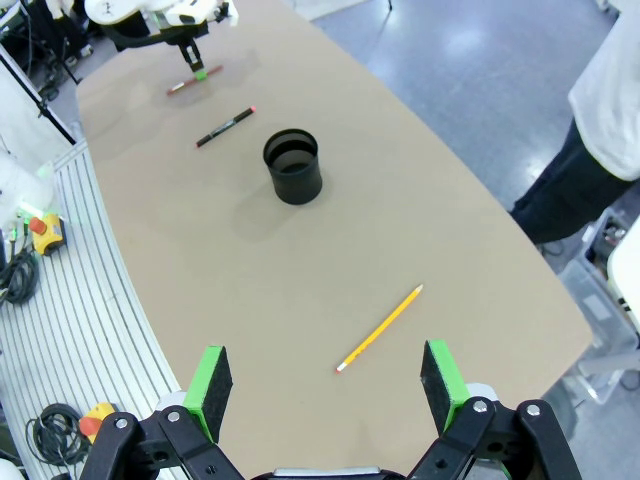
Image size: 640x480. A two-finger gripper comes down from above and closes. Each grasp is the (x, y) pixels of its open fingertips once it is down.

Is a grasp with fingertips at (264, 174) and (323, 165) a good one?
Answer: Yes

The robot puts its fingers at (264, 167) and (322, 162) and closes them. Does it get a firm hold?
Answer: Yes

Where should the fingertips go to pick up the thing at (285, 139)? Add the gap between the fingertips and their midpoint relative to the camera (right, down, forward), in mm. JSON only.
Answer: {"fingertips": [[264, 169], [321, 155]], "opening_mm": 90, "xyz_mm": [-42, -134, 547]}

